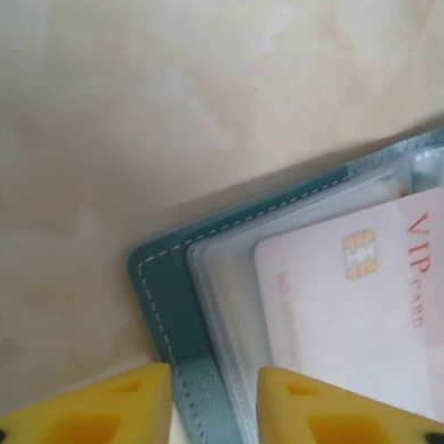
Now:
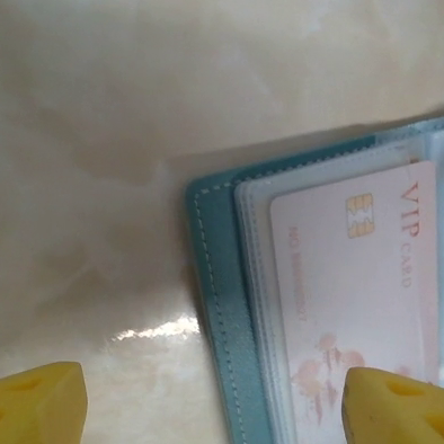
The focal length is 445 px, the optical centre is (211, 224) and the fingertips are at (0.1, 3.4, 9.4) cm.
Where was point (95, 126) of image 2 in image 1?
[2, 175]
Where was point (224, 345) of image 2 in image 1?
[194, 418]
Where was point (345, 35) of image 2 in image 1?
[304, 54]
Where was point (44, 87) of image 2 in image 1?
out of view
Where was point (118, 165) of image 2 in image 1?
[36, 219]
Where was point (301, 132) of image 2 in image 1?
[261, 170]
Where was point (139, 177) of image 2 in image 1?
[62, 227]
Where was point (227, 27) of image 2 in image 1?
[159, 50]
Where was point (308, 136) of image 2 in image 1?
[269, 174]
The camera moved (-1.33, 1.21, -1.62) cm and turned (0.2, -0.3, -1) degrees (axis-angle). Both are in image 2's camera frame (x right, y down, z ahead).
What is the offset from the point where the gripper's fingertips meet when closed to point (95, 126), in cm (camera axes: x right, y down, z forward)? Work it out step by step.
Match in image 1: (2, 175)
Lens distortion: small
Without the rotation = (2, 175) rotated by (-0.2, 0.3, 1) degrees = (6, 173)
Shift in x = 6 - 95 = -89 px
Pixels from centre = 6 - 211 = -205 px
Depth = (focal length * move right - pixels from centre * move ahead) / shift = (445 * (-1.33) - (-205) * (-1.62)) / (-89) = (-591.85 - 332.1) / (-89) = -923.95 / (-89) = 10.4 cm
Right of the camera = (x - centre x) * depth / focal length = (95 - 211) * 10.4 / 445 = -2.7 cm
Down from the camera = (y - centre y) * depth / focal length = (126 - 224) * 10.4 / 445 = -2.3 cm
From the fingertips = (right, down, depth) - fingertips = (-2.7, -2.3, 10.4) - (0.1, 3.4, 9.4) = (-2.8, -5.7, 1.0) cm
Between the fingers? no
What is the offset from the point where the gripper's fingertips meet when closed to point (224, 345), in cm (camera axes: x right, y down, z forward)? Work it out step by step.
Match in image 1: (194, 418)
Lens distortion: small
Without the rotation = (194, 418) rotated by (-0.2, 0.3, 1) degrees = (193, 420)
Shift in y = 420 - 345 = 75 px
Pixels from centre = 420 - 224 = 196 px
Depth = (focal length * move down - pixels from centre * move ahead) / shift = (445 * 1.21 - 196 * (-1.62)) / 75 = (538.45 - (-317.52)) / 75 = 855.97 / 75 = 11.4 cm
Right of the camera = (x - centre x) * depth / focal length = (224 - 211) * 11.4 / 445 = 0.3 cm
Down from the camera = (y - centre y) * depth / focal length = (345 - 224) * 11.4 / 445 = 3.1 cm
From the fingertips = (right, down, depth) - fingertips = (0.3, 3.1, 11.4) - (0.1, 3.4, 9.4) = (0.2, -0.3, 2.0) cm
Between the fingers? no
